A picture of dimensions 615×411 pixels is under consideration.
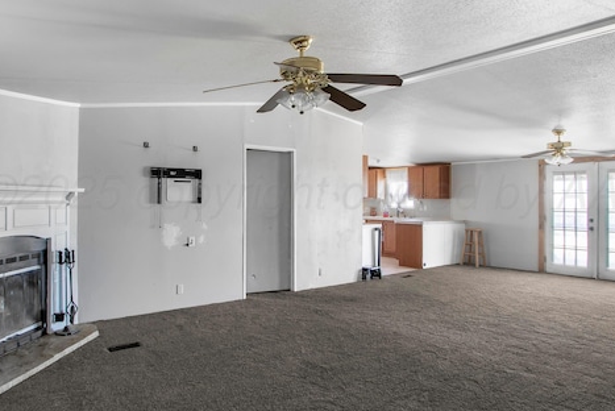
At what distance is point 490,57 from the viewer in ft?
11.4

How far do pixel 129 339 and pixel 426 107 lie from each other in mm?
4222

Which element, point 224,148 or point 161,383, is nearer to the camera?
point 161,383

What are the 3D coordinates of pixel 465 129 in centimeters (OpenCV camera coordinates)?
(233, -112, 638)

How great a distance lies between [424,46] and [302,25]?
3.47ft

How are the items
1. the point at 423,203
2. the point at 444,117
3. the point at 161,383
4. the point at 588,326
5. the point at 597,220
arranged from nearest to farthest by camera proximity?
1. the point at 161,383
2. the point at 588,326
3. the point at 444,117
4. the point at 597,220
5. the point at 423,203

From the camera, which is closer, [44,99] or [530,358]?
[530,358]

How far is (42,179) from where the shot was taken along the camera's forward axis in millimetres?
4639

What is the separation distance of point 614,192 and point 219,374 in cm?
767

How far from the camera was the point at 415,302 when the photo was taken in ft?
19.9

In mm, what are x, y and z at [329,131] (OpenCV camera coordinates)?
(368, -1207, 7053)

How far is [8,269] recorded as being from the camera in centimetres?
407

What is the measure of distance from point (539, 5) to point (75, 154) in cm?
478

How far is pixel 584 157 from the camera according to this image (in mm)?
8042

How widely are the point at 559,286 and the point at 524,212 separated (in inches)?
84.3

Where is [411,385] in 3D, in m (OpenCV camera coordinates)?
(0.79, 1.36, 3.34)

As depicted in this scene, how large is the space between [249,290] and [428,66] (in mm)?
4058

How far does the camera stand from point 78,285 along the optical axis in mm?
5053

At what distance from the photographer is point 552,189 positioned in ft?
28.1

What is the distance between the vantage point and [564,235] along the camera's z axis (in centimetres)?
838

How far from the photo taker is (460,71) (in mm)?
3920

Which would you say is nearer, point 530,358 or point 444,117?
point 530,358

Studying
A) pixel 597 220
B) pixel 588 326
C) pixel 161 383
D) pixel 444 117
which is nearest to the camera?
pixel 161 383
